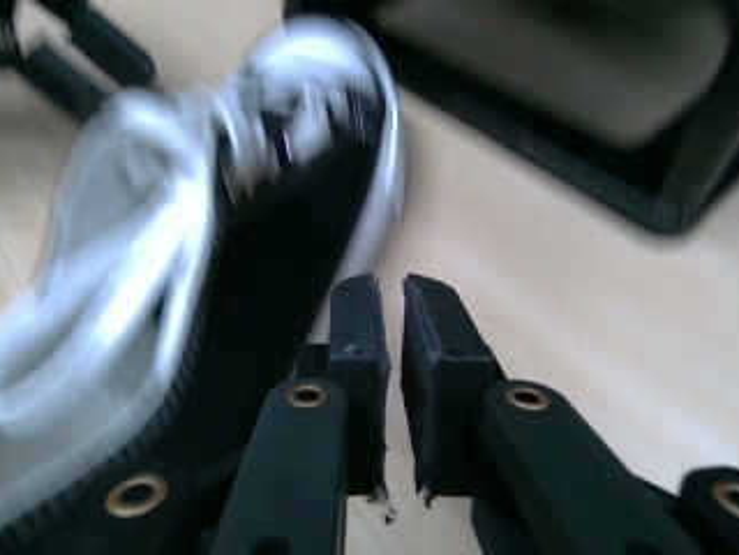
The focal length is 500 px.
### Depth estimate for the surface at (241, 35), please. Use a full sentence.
The surface at (241, 35) has a depth from the camera of 33.3 cm.

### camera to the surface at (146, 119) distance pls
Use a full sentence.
From the viewpoint of this photo, the surface at (146, 119) is 15.7 cm away.

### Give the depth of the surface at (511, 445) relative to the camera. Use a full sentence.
The distance between the camera and the surface at (511, 445) comes out to 6.2 cm.

